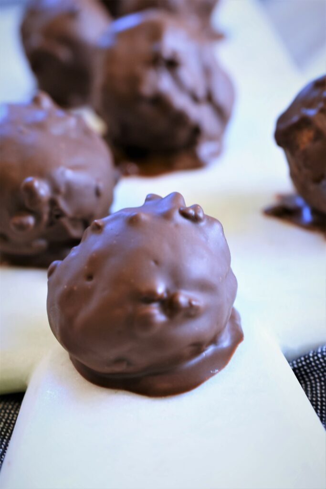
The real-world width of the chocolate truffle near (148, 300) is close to 1.5 inches.
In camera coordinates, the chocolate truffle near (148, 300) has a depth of 6.0 inches.
